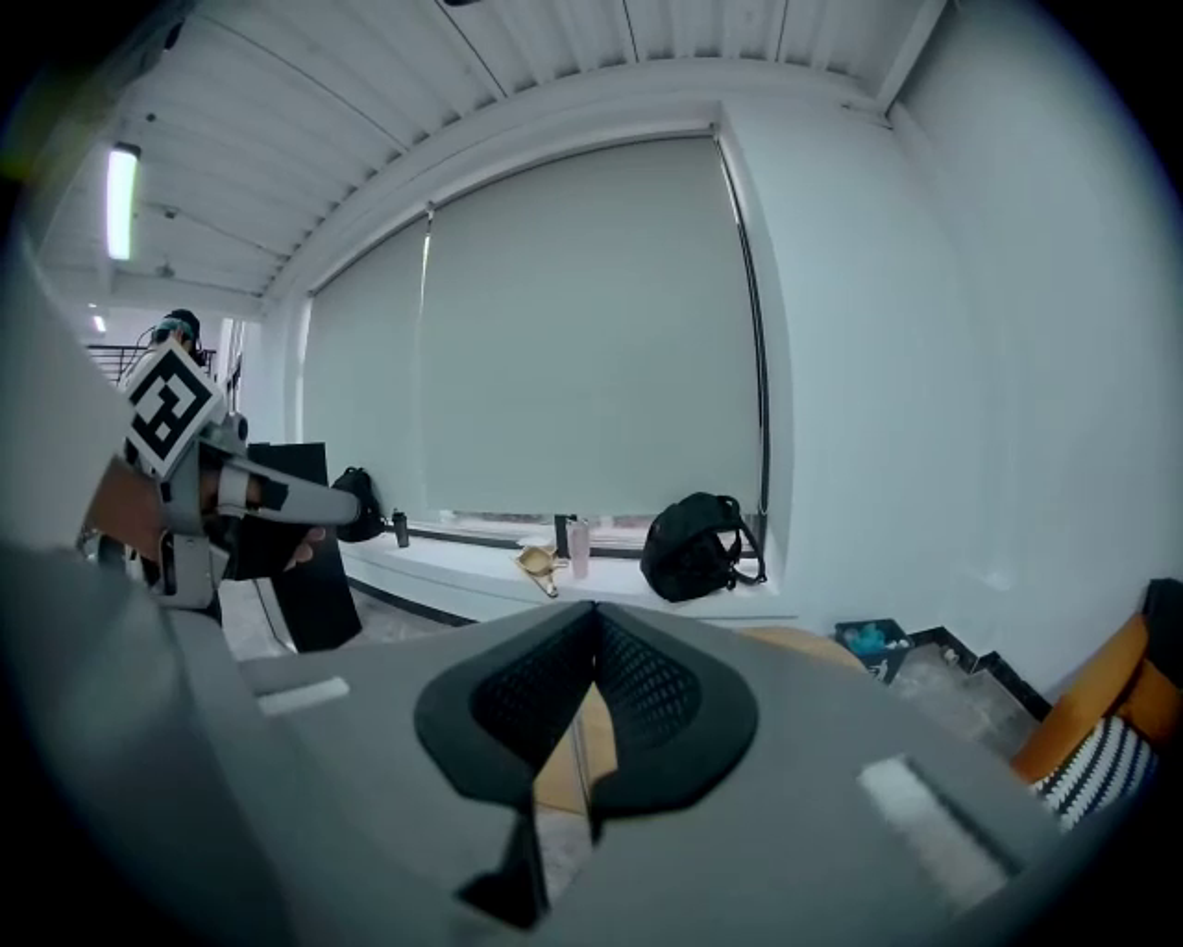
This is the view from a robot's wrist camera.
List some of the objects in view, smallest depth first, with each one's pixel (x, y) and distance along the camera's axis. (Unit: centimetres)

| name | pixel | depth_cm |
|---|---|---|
| black backpack | [682, 557] | 89.5 |
| pink water bottle | [577, 529] | 109.3 |
| white window blind | [588, 348] | 114.3 |
| white window blind | [361, 363] | 152.7 |
| black backpack | [355, 481] | 154.6 |

